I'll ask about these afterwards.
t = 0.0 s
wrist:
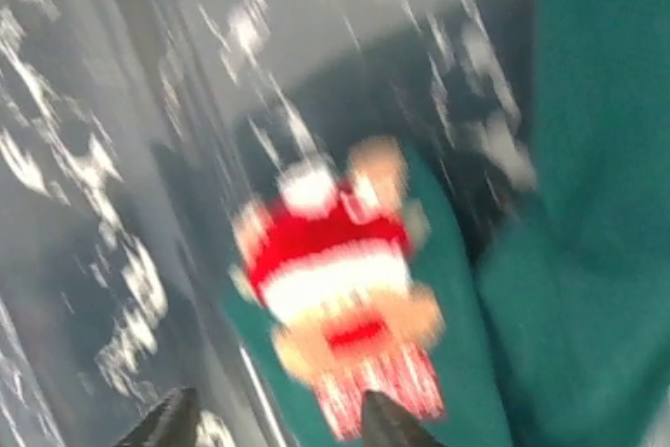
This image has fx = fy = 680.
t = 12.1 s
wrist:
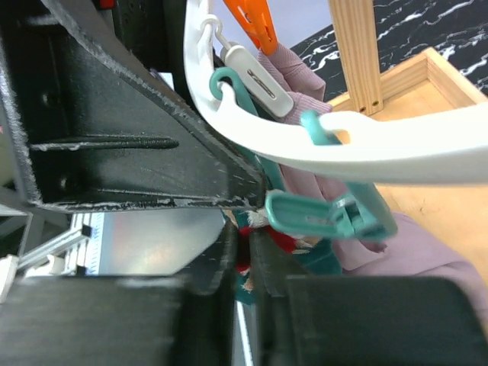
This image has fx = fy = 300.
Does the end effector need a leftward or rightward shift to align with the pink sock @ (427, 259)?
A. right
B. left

A

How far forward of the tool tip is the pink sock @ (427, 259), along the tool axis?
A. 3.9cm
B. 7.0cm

B

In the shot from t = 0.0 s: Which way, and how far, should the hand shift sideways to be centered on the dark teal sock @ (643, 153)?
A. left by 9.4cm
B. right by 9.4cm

B

